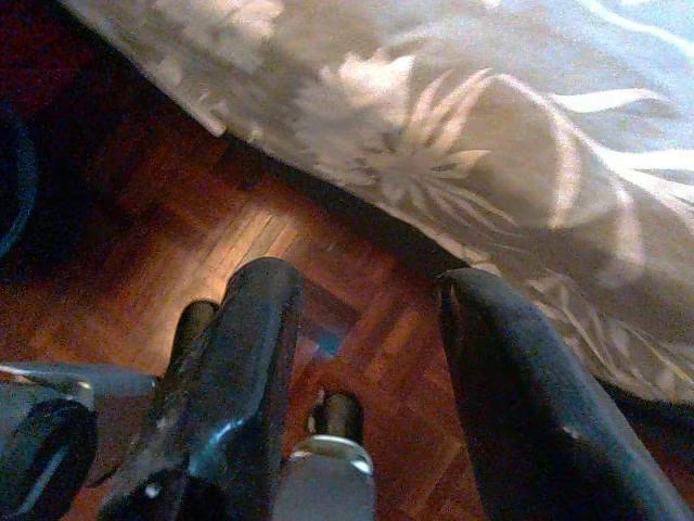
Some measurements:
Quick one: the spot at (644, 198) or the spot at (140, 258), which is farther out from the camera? the spot at (140, 258)
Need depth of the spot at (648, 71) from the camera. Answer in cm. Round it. roughly 23 cm
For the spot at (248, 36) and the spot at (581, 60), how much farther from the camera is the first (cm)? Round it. roughly 5 cm
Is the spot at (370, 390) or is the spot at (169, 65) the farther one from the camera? the spot at (370, 390)
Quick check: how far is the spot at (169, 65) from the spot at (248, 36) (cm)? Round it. roughly 16 cm
